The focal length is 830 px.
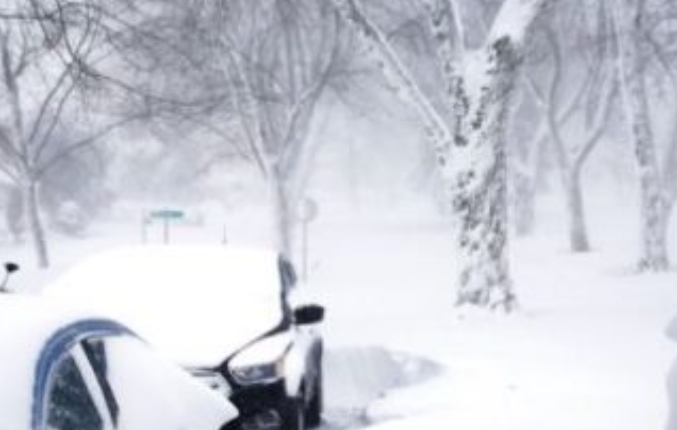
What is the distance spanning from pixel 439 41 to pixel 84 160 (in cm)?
4115

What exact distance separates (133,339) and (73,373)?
2.91 feet

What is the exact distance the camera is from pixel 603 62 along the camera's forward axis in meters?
30.4

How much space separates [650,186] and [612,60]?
7222 mm

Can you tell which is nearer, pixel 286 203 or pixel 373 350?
pixel 373 350

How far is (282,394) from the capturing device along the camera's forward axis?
628 centimetres

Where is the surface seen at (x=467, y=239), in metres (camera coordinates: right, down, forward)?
(2.09, 0.40, 13.32)

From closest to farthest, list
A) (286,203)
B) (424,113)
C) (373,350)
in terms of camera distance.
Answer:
1. (373,350)
2. (424,113)
3. (286,203)

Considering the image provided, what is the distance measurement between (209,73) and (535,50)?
11.9 m

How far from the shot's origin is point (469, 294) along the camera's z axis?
44.1 feet

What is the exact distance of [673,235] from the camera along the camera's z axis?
35581 millimetres

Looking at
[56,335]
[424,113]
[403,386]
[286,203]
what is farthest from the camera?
[286,203]

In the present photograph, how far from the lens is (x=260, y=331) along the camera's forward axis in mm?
6674

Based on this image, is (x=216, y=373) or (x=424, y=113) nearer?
(x=216, y=373)

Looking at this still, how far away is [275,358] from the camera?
6314 millimetres

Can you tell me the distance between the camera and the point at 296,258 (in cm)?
3312

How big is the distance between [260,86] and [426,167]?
107ft

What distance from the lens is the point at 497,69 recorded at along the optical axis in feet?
41.2

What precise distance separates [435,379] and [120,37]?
5189 mm

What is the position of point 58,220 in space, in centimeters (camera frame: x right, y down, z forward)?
(-1693, 37, 5044)

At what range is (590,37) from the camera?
28682mm

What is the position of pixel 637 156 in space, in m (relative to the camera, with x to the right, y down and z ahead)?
(8.20, -1.59, 22.60)

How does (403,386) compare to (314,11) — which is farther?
(314,11)
